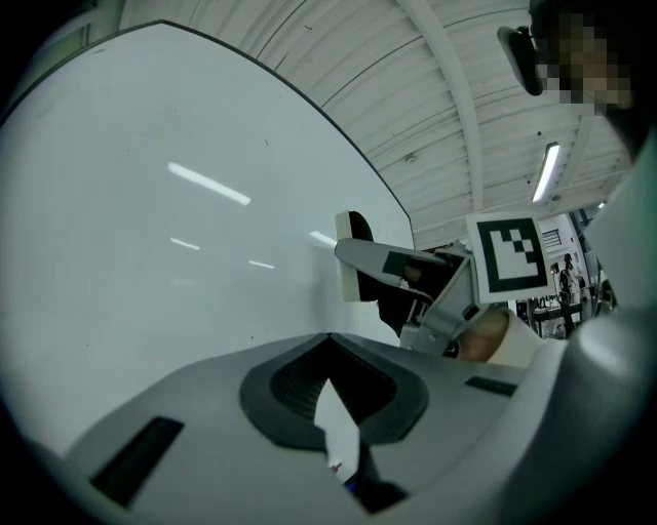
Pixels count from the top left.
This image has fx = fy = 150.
distance camera to pixel x=335, y=161 - 30.5 centimetres
camera distance pixel x=417, y=218 minus pixel x=282, y=235 - 256.2 centimetres
pixel x=266, y=217-pixel x=461, y=301 closer to camera - Pixel x=461, y=301
deeper object, pixel x=419, y=155 vs pixel x=279, y=160 - Pixel x=419, y=155
true distance pixel x=279, y=160 to pixel x=335, y=161 - 15.8 centimetres
distance pixel x=282, y=235 to pixel x=417, y=218 - 321.7 centimetres
